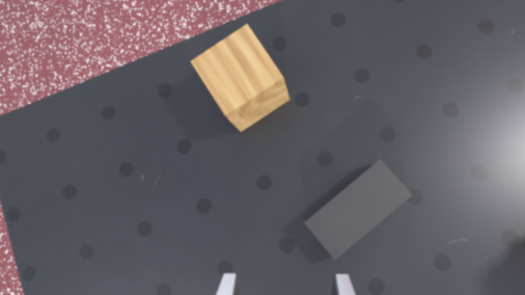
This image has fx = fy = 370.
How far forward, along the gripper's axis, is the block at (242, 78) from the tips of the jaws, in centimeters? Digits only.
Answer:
13.8
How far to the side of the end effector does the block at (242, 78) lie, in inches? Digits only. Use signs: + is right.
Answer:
-1.1
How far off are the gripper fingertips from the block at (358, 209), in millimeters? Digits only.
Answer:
117
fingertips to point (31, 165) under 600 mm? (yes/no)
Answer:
yes
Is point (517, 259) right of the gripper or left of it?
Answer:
right
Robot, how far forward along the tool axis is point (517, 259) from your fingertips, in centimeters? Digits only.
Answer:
8.8
